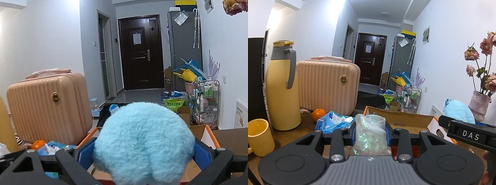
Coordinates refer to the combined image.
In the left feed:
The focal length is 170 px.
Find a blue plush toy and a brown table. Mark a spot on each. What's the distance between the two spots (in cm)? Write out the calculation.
Blue plush toy: at (144, 143), depth ~ 12.4 cm
Brown table: at (246, 141), depth ~ 45.5 cm
Gap in the image plane ~ 33.9 cm
Depth gap = 45.5 - 12.4 = 33.1 cm
Distance = sqrt(gap in the image plane**2 + depth gap**2) = sqrt(33.9**2 + 33.1**2) = 47.4 cm
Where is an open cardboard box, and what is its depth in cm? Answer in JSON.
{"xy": [211, 136], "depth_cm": 38.6}
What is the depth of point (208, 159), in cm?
10.5
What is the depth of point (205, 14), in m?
2.19
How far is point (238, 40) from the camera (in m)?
1.21
